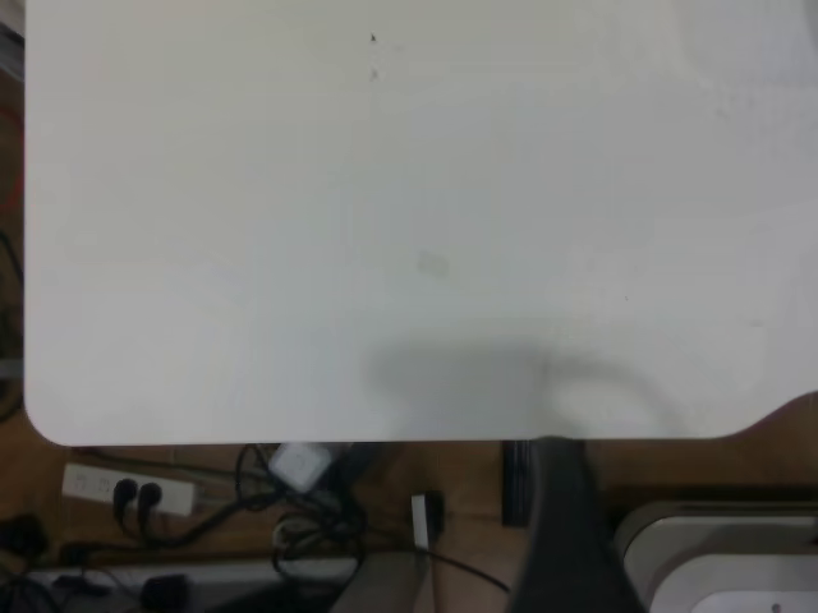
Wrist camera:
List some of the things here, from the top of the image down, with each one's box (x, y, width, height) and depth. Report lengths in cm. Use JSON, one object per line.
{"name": "white power adapter", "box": [268, 443, 66, 50], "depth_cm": 118.9}
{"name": "white power strip", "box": [61, 464, 135, 52], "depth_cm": 133.6}
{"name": "black power plug", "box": [112, 479, 26, 46], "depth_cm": 132.3}
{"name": "black power plug", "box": [137, 483, 25, 56], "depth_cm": 131.4}
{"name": "black cable", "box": [60, 492, 221, 74], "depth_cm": 134.0}
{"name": "black power plug", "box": [0, 515, 49, 46], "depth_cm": 135.4}
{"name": "black cable", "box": [0, 566, 61, 47], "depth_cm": 131.6}

